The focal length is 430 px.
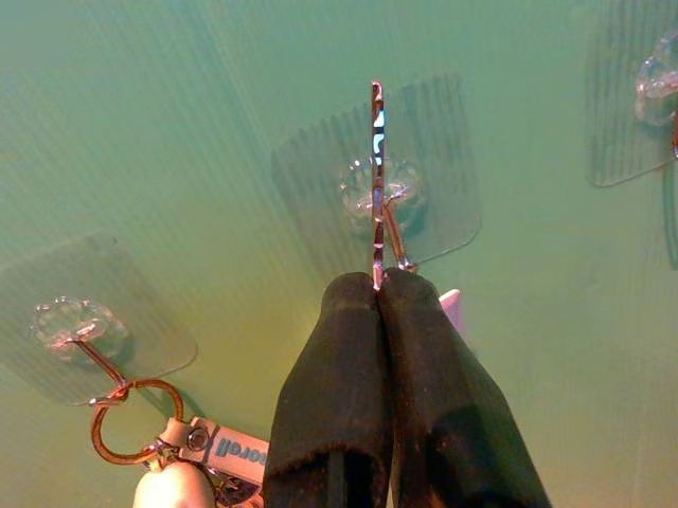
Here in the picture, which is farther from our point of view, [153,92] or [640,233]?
[640,233]

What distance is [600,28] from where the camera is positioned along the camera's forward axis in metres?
0.11

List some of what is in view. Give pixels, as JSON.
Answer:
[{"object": "thin silver key ring", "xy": [376, 159]}, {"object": "clear stick-on hook", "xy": [381, 195]}]

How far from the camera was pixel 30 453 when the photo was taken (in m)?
0.15

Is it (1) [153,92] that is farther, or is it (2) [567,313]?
(2) [567,313]

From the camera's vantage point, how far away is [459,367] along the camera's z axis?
0.217 ft

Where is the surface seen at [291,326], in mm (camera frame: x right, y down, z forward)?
(-17, 25, 144)

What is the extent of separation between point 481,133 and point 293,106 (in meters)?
0.05

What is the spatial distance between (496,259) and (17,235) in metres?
0.14

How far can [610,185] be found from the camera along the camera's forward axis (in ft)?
0.45

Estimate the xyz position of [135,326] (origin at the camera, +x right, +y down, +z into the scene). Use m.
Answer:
(-0.064, 0.023, 0.132)

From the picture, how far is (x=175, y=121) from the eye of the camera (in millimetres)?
106

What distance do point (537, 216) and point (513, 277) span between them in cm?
2.3

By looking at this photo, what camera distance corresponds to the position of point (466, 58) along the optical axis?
111 mm

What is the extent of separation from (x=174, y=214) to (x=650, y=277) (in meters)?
0.17

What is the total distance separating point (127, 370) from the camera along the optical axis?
0.458 ft

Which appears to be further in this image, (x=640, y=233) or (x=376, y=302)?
(x=640, y=233)

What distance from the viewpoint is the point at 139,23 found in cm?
9.5
